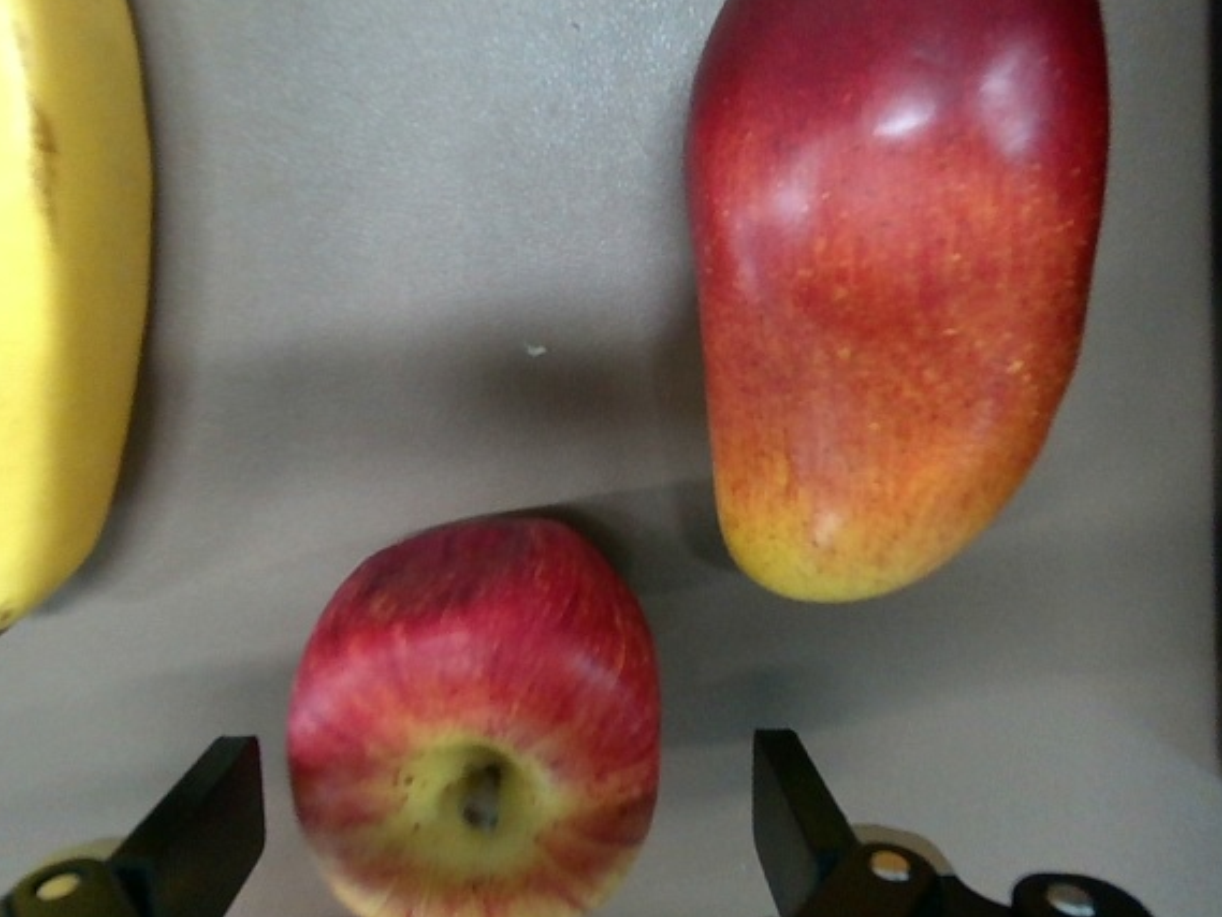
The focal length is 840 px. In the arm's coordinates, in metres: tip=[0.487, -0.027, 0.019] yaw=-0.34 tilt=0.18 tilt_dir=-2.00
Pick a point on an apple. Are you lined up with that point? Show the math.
Apple: at (475, 729)
Spot straight below the gripper: (512, 751)
Offset right in the image ~ -0.003 m
Offset up in the image ~ 0.026 m
Image right, in the arm's axes = (cos(yaw), sin(yaw)) = (cos(-0.34), sin(-0.34)) = (0.943, -0.333)
Image up, in the arm's axes = (-sin(yaw), cos(yaw)) = (0.333, 0.943)
Move = offset right * image right + offset up * image up = -0.003 * (0.943, -0.333) + 0.026 * (0.333, 0.943) = (0.006, 0.026) m
New position = tip + move = (0.487, -0.027) + (0.006, 0.026) = (0.493, -0.001) m
Length of the move = sqrt(0.006**2 + 0.026**2) = 0.027 m
Lined up (within 0.02 m)? 0.027 >= 0.02, so no
